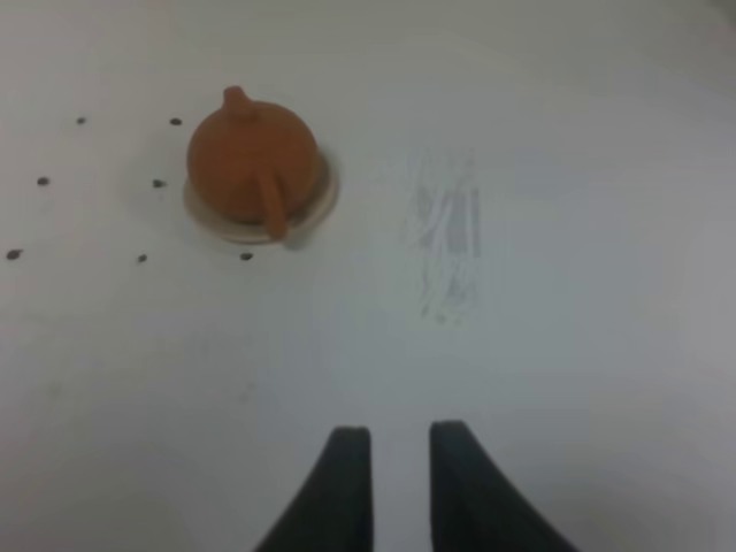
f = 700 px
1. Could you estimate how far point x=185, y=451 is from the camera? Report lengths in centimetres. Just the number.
39.2
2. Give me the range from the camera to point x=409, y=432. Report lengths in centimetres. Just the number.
39.7
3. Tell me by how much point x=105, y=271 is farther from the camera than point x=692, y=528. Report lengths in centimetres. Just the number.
10.8
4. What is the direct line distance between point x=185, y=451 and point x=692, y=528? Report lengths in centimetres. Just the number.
27.1
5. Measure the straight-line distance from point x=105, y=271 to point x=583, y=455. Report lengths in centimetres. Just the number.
32.2
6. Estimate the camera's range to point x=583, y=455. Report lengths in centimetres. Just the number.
38.7
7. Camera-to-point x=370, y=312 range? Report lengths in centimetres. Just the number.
44.7
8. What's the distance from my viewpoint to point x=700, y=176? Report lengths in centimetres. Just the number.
51.7
